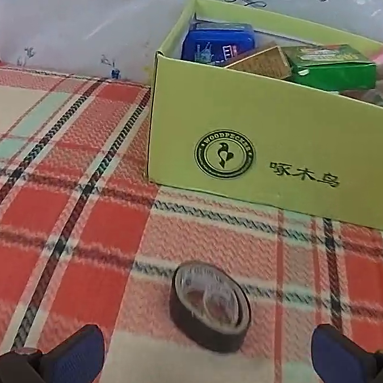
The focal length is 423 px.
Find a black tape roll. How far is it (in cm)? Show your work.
Position in the image: (209, 311)
Edge pixels: (173, 274), (245, 336)
Size in pixels = √((245 - 173)² + (336 - 274)²) = 95 px
True size ≈ 4.5 cm
Distance from the camera = focal length × true size / size in pixels = 423 × 4.5 / 95 = 20.0 cm
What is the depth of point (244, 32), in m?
0.30
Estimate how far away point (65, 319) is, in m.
0.19
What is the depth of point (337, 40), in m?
0.33
